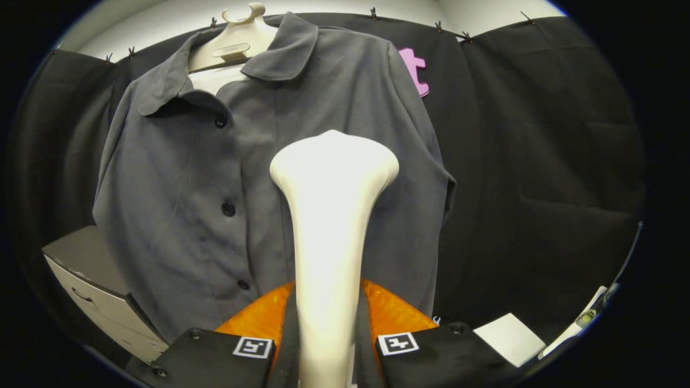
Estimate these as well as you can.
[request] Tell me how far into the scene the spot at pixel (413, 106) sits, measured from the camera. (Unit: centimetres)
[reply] Seen from the camera, the spot at pixel (413, 106) lies at a depth of 20.7 cm.
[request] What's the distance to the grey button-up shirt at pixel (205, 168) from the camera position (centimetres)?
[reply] Measured from the camera, the grey button-up shirt at pixel (205, 168) is 19.5 cm away.
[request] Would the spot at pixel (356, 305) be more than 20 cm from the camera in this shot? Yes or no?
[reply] no
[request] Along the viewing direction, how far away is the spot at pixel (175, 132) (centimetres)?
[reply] The spot at pixel (175, 132) is at a depth of 18.8 cm.
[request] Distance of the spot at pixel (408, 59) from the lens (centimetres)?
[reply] The spot at pixel (408, 59) has a depth from the camera of 87.0 cm.
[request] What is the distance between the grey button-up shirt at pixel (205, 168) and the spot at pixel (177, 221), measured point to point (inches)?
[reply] distance from the grey button-up shirt at pixel (205, 168) to the spot at pixel (177, 221) is roughly 3.3 in
